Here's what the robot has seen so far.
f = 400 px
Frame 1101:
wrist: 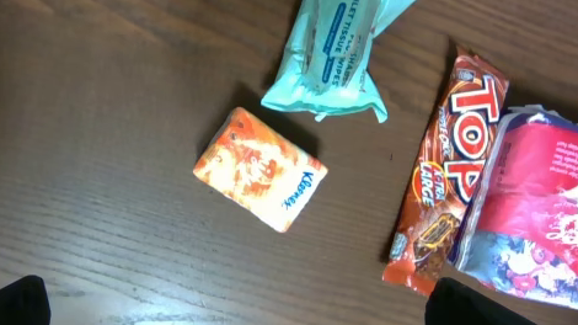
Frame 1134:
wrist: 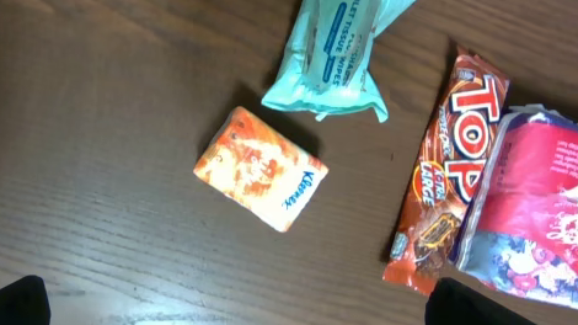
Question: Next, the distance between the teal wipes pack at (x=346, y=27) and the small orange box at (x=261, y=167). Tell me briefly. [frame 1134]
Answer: 101 millimetres

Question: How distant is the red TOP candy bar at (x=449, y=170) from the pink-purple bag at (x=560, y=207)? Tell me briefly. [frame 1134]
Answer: Close to 67 millimetres.

